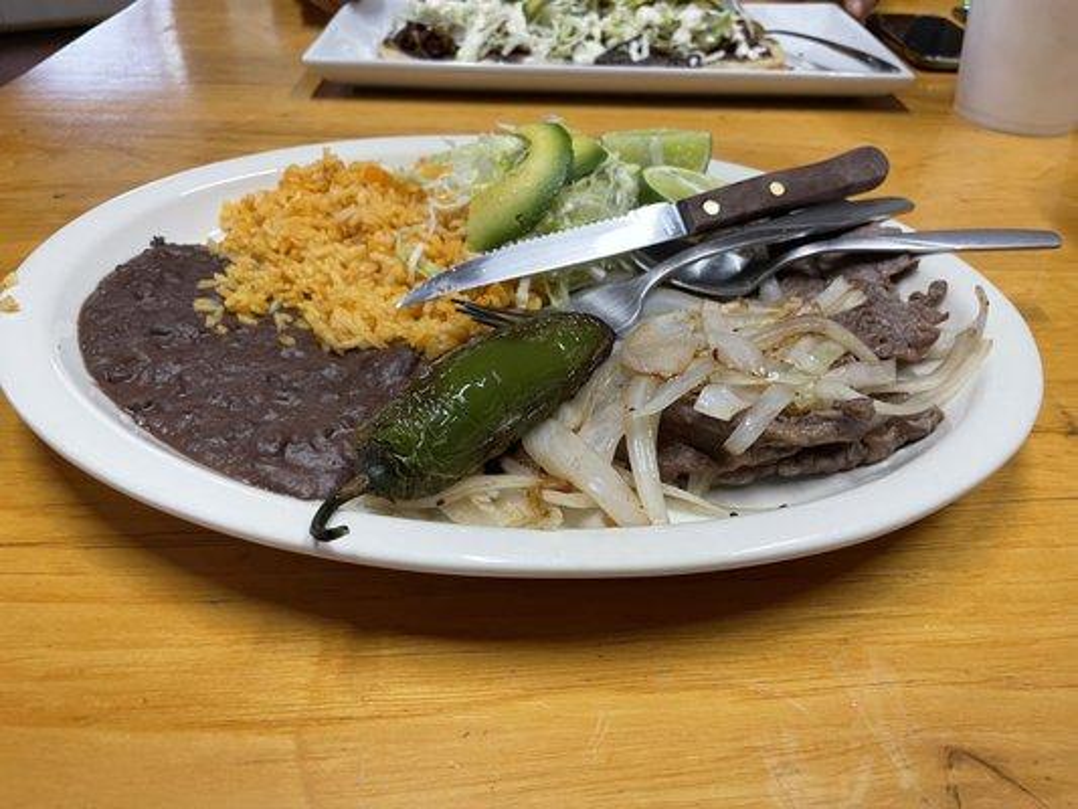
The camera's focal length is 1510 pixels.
Is the green chili pepper at column 470, row 409's width under 6 cm? Return a boolean.
true

the steak knife or the green chili pepper at column 470, row 409 nearer to camera
the green chili pepper

